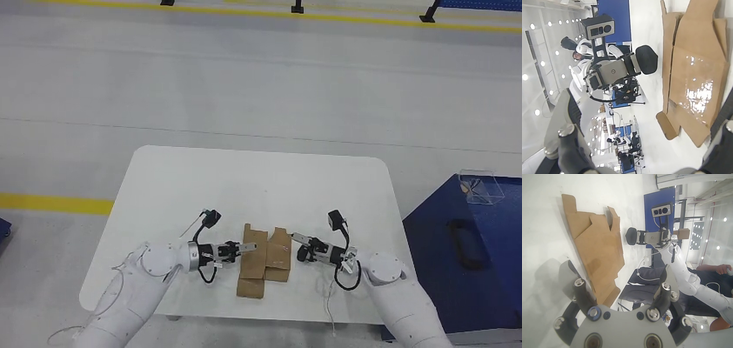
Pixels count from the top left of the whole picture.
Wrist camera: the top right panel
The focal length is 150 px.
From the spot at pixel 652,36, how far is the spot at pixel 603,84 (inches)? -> 6.6
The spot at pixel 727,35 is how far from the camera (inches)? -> 5.1
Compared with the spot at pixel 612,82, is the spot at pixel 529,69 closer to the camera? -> No.
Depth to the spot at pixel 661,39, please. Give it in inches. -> 12.0
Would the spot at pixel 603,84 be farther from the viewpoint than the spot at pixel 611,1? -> No.
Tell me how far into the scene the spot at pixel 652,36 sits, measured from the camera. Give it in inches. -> 14.2
